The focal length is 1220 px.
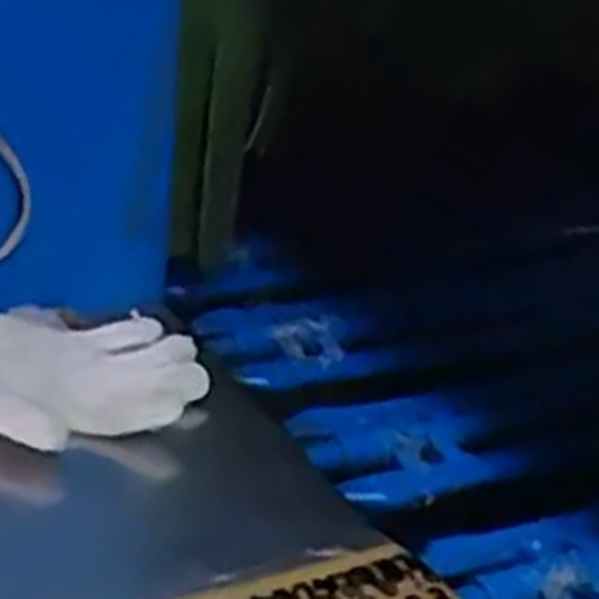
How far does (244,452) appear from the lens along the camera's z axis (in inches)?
27.01

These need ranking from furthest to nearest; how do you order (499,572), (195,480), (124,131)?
(124,131) > (195,480) > (499,572)

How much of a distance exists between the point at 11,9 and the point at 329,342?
1.030ft

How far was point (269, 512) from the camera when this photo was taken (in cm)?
68.1

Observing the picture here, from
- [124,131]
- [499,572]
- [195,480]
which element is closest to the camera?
[499,572]

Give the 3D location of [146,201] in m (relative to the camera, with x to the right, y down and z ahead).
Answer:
(-0.104, -0.066, 0.819)

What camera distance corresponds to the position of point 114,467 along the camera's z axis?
27.95 inches

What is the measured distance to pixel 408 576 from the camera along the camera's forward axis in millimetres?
578

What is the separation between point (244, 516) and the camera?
68.5cm

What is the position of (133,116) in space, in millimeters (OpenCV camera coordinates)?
(-111, -122, 806)

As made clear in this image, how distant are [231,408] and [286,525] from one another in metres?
0.07

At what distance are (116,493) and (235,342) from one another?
0.535 ft

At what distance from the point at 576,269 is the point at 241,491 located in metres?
0.43

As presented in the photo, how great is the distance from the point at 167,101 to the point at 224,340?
167 mm

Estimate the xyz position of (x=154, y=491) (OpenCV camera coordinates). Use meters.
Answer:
(-0.083, 0.109, 0.702)

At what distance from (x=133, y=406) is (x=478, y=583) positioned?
20.2 centimetres

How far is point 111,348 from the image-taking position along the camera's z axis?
28.32 inches

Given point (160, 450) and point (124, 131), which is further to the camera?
point (124, 131)

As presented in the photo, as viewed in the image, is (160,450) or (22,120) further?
(22,120)

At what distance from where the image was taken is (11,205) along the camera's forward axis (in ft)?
2.38

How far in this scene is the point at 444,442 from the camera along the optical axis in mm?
747

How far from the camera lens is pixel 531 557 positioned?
645 millimetres
